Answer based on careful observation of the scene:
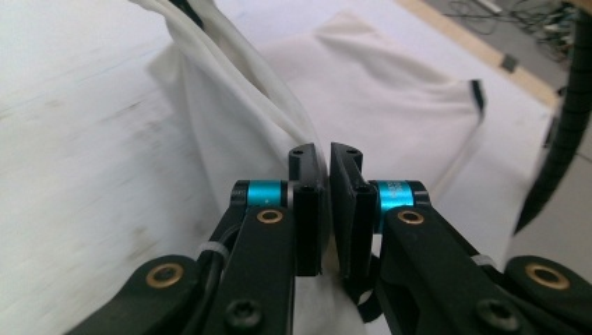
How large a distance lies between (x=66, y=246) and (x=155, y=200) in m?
0.05

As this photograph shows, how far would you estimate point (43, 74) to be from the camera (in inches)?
7.95

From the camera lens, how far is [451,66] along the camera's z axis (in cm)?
35.0

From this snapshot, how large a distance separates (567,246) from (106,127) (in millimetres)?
1447

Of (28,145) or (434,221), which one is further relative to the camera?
(28,145)

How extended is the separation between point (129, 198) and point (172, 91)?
0.09m

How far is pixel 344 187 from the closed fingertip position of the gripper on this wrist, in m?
0.03

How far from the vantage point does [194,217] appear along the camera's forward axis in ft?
0.58

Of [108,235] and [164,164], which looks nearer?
[108,235]

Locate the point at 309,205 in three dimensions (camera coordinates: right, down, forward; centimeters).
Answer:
(0.3, 1.0, 8.1)

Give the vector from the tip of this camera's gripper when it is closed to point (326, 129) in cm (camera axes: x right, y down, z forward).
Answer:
(1.4, -3.8, 12.5)

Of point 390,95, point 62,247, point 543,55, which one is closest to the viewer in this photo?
point 62,247

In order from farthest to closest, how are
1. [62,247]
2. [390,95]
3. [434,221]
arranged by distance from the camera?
[390,95], [62,247], [434,221]

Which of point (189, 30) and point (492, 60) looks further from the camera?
point (492, 60)

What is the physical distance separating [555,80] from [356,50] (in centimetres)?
193.6

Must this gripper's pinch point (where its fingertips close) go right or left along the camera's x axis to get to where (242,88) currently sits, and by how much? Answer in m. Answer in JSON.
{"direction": "left", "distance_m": 0.030}

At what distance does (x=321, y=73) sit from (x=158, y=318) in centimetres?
25.8

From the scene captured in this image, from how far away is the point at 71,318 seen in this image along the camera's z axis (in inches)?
5.43

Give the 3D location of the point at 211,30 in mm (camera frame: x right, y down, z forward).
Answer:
(-36, -59, 129)

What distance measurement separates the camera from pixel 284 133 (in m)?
0.11

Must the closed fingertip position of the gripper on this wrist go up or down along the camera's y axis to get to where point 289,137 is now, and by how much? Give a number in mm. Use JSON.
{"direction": "up", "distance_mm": 18}

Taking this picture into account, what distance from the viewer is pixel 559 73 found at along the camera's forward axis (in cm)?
170.9

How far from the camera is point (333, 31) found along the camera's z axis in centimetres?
32.2

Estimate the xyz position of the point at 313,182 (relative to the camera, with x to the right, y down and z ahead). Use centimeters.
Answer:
(0.5, 0.4, 8.2)

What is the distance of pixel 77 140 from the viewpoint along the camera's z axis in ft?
0.60

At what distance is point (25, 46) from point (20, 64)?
0.060 feet

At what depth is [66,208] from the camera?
161 mm
